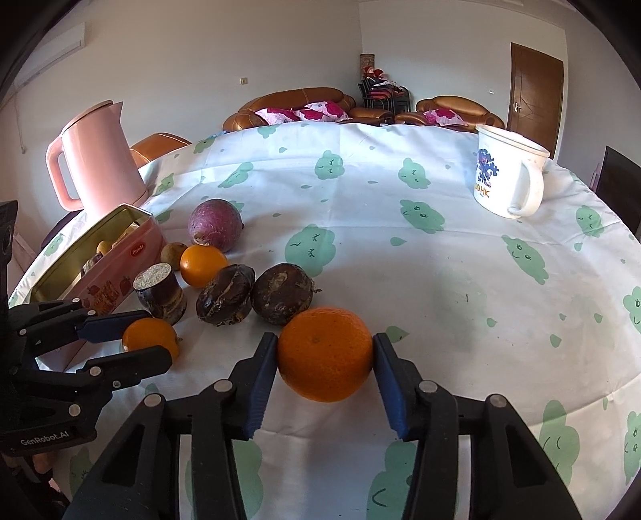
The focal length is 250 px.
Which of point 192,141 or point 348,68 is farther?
point 348,68

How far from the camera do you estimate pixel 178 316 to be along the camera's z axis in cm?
16.1

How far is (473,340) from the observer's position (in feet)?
0.429

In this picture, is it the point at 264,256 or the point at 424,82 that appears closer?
the point at 264,256

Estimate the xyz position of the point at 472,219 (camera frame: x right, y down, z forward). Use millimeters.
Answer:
(162, -61, 227)

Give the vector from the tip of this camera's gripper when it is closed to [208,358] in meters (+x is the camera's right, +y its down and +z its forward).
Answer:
(-0.074, 0.016, 0.009)

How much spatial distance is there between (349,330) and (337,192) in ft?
0.708

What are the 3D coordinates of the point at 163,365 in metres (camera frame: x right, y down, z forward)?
(-0.092, 0.051, 0.113)

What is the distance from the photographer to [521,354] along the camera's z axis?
11.7cm

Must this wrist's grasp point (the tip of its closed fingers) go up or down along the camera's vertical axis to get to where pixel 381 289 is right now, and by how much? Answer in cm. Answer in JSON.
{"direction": "up", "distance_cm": 2.7}

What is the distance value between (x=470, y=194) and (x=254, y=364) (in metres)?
0.322

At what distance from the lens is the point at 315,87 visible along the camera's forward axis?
109.61 inches

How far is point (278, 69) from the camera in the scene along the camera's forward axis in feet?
7.411

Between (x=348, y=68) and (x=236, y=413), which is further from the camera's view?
(x=348, y=68)

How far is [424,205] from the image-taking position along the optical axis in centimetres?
25.0

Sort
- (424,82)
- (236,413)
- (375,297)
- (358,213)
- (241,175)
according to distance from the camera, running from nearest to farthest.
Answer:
(236,413)
(375,297)
(358,213)
(241,175)
(424,82)

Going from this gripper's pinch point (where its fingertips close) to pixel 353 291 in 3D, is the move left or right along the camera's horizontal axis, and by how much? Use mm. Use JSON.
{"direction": "right", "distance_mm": 20}

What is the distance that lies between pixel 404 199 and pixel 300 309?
190 millimetres

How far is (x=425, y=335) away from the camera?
0.454 ft

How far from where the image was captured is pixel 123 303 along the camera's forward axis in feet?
0.592

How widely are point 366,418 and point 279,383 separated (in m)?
0.050

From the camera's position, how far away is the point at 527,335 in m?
0.125

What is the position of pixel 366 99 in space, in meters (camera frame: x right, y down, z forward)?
(0.688, -2.840, 3.163)

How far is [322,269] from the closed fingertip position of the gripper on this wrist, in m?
0.072

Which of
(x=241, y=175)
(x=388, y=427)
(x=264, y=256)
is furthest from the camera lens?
(x=241, y=175)

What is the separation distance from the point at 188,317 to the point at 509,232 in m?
0.316

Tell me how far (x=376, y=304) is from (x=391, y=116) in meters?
3.673
